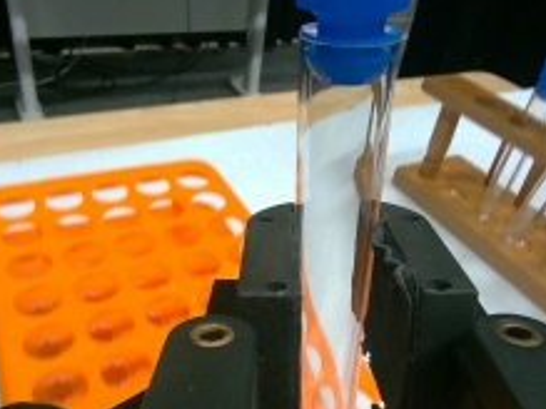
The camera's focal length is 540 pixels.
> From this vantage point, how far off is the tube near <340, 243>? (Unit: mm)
79 mm or so.
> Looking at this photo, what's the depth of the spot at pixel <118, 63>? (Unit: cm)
The depth is 214.3 cm.
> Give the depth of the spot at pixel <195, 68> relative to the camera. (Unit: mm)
2202 mm or so.
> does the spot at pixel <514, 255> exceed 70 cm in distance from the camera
no
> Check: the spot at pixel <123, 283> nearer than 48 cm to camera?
yes
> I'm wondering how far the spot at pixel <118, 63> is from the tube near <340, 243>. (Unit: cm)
Close to 222.1 cm.
